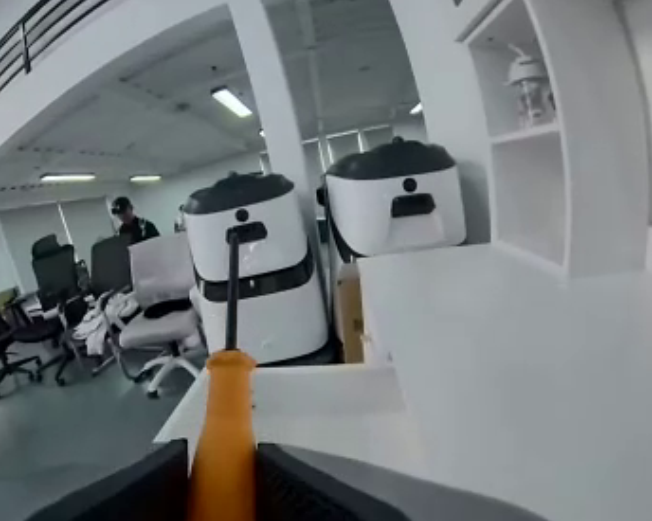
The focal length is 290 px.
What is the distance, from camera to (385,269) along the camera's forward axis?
0.671 meters

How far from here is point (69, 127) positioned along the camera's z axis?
7.906ft

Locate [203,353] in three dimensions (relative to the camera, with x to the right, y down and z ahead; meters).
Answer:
(-0.725, 0.567, 1.568)

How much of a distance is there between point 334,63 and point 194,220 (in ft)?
10.524

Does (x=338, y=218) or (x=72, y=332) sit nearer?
(x=338, y=218)

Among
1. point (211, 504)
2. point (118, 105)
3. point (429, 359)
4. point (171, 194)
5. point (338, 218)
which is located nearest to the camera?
point (211, 504)

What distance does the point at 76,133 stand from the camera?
2.636m

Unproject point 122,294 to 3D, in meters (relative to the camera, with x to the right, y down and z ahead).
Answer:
(-1.271, 0.189, 1.487)

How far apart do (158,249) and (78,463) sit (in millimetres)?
1320

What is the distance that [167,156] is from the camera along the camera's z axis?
4399mm

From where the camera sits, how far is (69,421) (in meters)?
1.046

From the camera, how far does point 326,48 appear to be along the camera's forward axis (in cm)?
264.9

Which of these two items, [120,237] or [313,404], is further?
[120,237]

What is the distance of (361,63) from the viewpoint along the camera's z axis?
3472 mm

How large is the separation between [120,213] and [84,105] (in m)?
1.321

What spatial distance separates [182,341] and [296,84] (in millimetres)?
3372

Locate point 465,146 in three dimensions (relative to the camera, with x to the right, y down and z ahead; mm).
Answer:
(626, -496, 1282)

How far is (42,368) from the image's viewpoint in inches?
58.25

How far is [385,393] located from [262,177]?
39.46 inches

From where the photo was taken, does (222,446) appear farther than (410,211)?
No

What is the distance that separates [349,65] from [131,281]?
3.579m

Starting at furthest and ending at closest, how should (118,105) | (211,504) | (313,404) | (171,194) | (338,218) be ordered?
(171,194) > (118,105) > (338,218) > (313,404) > (211,504)

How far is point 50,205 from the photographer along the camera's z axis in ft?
13.154
